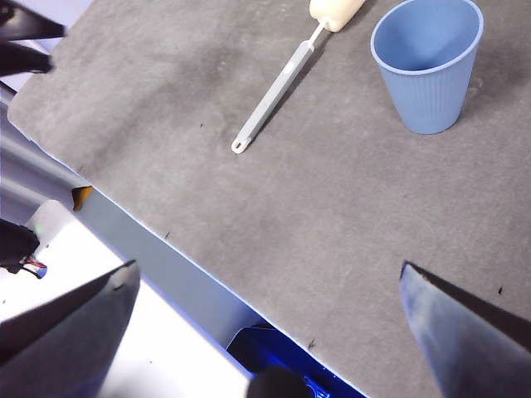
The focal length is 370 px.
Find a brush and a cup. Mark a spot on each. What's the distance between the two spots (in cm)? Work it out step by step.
Brush: at (274, 95), depth: about 45.2 cm
Cup: at (427, 62), depth: about 35.5 cm
Gap in the image plane: about 14.4 cm
Depth gap = 45.2 - 35.5 = 9.7 cm
Total distance = sqrt(gap in the image plane^2 + depth gap^2) = sqrt(14.4^2 + 9.7^2) = 17.4 cm
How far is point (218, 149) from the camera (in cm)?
47.7
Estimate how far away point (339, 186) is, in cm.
39.1
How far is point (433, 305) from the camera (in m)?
0.094
